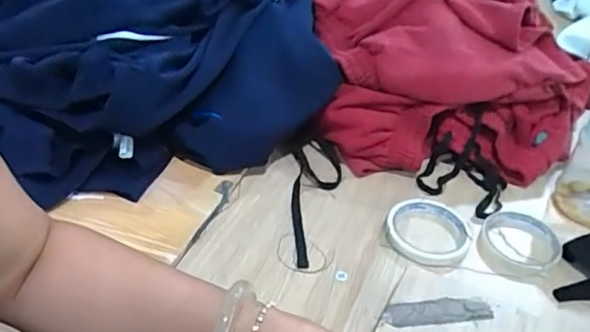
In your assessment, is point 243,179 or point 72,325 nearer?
point 72,325

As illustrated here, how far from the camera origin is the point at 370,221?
621mm

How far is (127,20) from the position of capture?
66.1 centimetres

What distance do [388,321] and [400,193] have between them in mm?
221

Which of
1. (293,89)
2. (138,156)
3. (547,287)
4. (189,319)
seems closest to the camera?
(189,319)

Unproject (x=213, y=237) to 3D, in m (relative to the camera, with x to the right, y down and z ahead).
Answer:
(-0.090, 0.079, 0.587)

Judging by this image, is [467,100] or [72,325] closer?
[72,325]

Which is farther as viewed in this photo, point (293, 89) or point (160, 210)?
point (293, 89)

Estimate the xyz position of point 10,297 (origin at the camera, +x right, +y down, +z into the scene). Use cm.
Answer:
(-19.2, 8.8, 35.9)

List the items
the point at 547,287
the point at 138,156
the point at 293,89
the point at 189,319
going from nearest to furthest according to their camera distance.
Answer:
the point at 189,319, the point at 547,287, the point at 138,156, the point at 293,89

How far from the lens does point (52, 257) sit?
36.7cm

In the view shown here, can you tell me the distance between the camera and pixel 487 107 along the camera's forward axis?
68.7cm

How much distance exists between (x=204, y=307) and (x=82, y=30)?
0.447m

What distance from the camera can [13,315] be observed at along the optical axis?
368 mm

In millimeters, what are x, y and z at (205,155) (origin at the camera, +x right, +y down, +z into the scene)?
(-110, -12, 657)

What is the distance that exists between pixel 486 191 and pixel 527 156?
6.9cm

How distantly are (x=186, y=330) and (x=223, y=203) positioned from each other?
0.907 ft

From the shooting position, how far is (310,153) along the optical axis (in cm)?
72.6

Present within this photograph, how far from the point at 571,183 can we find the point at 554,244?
12.1 centimetres

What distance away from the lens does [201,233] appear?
590 millimetres

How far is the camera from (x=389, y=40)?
2.260ft

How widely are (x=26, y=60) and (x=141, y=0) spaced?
0.164 m

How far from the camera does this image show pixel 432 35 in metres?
0.686
